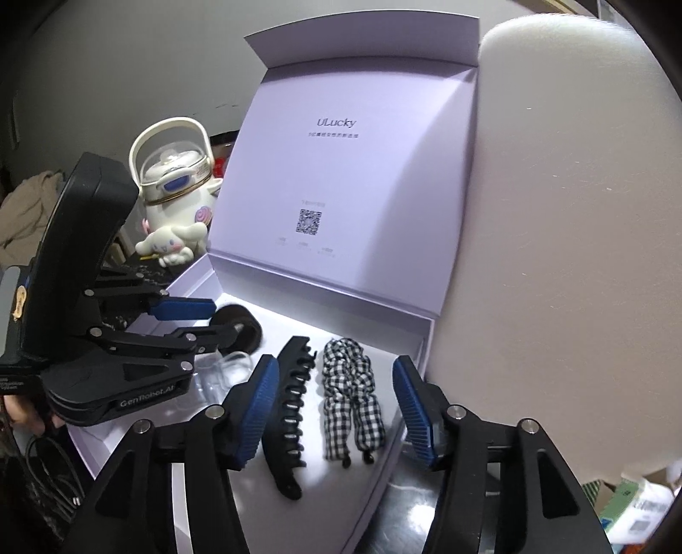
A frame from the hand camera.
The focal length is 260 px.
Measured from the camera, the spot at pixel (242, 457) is 6.5 cm away.
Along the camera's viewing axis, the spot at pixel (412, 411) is 8.6 cm out.
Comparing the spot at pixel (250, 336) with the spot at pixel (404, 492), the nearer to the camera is the spot at pixel (404, 492).
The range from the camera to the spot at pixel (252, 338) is 20.8 cm.
